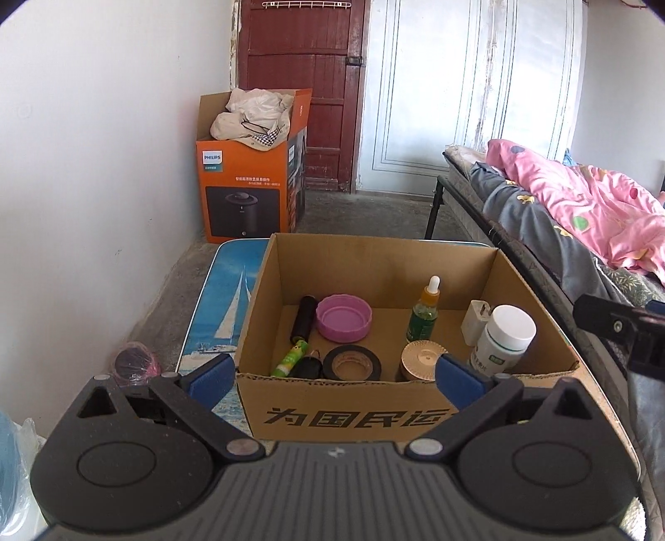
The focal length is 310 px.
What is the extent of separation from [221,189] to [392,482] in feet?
4.582

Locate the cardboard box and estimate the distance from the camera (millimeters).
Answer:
(374, 410), 230 millimeters

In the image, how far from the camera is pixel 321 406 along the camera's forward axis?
0.225 meters

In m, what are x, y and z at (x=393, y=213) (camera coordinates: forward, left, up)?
(1.843, -0.363, 0.441)

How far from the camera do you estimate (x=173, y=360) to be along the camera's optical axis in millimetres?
888

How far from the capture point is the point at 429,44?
142.5 cm

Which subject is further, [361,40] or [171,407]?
[361,40]

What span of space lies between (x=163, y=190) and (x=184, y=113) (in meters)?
0.389

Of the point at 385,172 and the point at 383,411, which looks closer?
the point at 383,411

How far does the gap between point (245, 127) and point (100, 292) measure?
843 mm

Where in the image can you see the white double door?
(470, 96)

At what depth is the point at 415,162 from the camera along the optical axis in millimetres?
1909

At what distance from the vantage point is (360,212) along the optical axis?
1816 millimetres

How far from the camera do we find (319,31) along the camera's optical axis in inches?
55.39

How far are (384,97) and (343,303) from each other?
5.763ft

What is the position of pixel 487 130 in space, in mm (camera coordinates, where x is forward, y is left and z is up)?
(1731, -1042, 1050)

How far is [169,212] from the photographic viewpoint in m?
1.153

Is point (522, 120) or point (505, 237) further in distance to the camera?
point (522, 120)

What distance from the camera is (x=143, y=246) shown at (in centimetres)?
98.5

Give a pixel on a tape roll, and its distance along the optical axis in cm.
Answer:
[352, 363], 34.8 cm
